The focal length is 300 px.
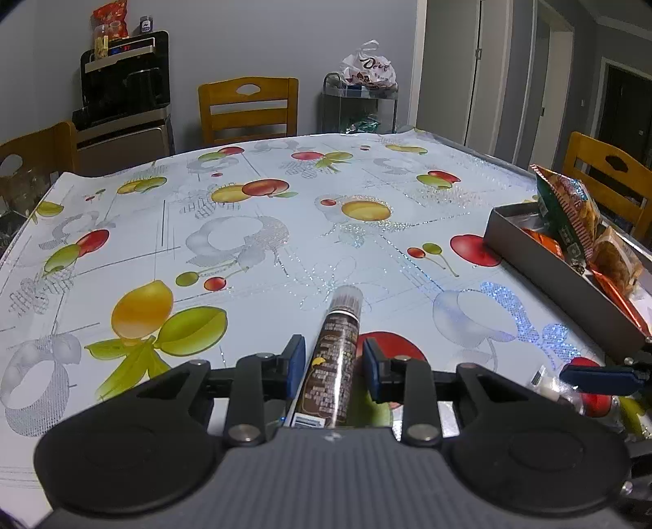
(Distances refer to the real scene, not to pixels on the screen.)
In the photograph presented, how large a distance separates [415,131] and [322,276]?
0.60 meters

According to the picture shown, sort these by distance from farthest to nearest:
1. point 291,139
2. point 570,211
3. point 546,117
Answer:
point 546,117, point 291,139, point 570,211

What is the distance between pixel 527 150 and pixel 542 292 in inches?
130.01

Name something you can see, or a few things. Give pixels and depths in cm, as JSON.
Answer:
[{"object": "tray", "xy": [562, 285], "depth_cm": 20.0}]

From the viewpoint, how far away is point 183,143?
1193 mm

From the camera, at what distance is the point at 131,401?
0.06 metres

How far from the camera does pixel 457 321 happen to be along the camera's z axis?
198mm

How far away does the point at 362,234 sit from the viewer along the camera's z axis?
0.29 m

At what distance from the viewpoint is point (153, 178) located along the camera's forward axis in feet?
1.36

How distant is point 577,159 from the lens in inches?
30.68

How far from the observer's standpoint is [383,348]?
0.18 m

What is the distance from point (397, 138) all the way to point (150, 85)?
3.271 ft

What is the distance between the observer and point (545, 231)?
28.8 centimetres

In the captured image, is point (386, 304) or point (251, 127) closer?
point (386, 304)

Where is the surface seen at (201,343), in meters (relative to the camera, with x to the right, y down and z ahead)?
(-0.081, 0.045, 0.174)

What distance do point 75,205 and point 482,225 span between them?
1.923 ft

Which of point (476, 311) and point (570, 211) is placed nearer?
point (476, 311)

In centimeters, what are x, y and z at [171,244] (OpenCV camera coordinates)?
(-15.3, -2.6, 26.3)
